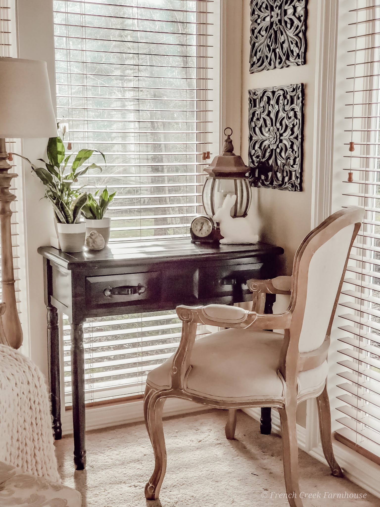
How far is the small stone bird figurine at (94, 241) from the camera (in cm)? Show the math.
Endpoints: (85, 242), (104, 242)
Physical size ≈ 8.2 cm
Apparent size = 104 − 85 = 19 px
Focal length ≈ 560 px
Depth = focal length × physical size ÷ apparent size = 560 × 8.2 ÷ 19 = 241.7 cm
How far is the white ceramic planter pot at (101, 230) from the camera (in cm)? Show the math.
Endpoints: (103, 218), (103, 247)
Physical size ≈ 12.5 cm
Apparent size = 247 − 218 = 29 px
Depth = focal length × physical size ÷ apparent size = 560 × 12.5 ÷ 29 = 241.4 cm
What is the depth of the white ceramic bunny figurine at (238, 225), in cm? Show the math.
Endpoints: (227, 194), (254, 243)
Physical size ≈ 24.7 cm
Apparent size = √((254 − 227)² + (243 − 194)²) = 56 px
Depth = focal length × physical size ÷ apparent size = 560 × 24.7 ÷ 56 = 247.0 cm
